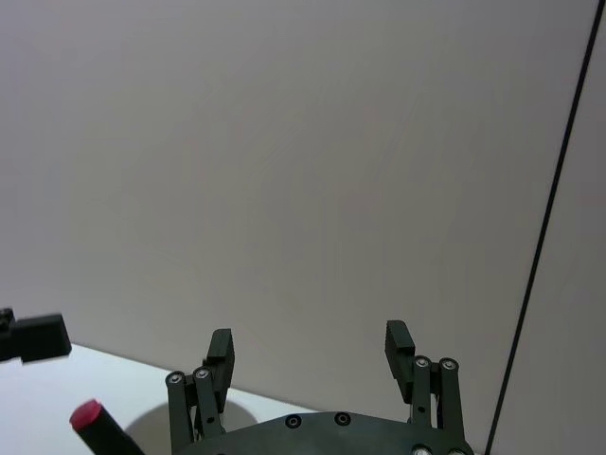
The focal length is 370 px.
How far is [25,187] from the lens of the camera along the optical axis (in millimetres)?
450

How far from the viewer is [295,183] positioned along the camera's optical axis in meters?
0.344

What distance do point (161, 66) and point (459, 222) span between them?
0.310 meters

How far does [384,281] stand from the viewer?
1.115ft

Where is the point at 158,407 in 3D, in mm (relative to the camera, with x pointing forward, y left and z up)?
(241, 92, -116)

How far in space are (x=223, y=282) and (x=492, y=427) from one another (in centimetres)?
29.4

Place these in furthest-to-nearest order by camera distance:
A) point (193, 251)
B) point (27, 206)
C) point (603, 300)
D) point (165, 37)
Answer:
point (27, 206), point (193, 251), point (165, 37), point (603, 300)

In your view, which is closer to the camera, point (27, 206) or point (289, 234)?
point (289, 234)

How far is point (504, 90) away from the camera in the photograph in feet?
0.902

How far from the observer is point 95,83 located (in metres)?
0.385

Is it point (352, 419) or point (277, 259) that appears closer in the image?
point (352, 419)

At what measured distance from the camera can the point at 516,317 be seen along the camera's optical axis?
1.025ft

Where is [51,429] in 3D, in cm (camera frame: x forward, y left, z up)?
(35.2, 23.7, -19.2)

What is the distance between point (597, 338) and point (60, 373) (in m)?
0.536

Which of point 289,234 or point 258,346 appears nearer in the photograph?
point 289,234

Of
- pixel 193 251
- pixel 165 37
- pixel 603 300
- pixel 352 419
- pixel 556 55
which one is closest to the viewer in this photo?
pixel 352 419

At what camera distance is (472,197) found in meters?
0.300

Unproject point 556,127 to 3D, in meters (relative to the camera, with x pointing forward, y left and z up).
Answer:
(0.271, -0.188, 0.074)

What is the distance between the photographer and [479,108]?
28.3 centimetres

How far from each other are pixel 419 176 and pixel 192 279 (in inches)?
10.12

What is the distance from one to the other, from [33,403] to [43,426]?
39mm

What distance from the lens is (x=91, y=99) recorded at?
39.1 cm

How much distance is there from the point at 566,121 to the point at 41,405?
0.540 metres
